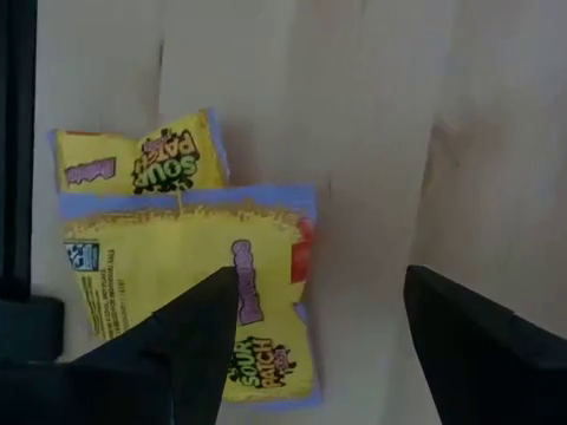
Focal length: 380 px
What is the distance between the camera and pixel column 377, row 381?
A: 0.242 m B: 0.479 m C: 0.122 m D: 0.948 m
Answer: C: 0.122 m
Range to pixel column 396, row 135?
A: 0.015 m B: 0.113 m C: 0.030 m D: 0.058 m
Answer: B: 0.113 m
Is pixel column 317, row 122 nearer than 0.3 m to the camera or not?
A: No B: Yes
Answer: B: Yes
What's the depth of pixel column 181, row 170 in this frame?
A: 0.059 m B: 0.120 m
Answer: B: 0.120 m
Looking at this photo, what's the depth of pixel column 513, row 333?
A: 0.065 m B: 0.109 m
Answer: A: 0.065 m
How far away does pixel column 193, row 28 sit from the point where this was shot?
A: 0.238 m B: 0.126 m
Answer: B: 0.126 m
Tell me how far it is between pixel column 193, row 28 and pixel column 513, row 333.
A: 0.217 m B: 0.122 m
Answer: B: 0.122 m
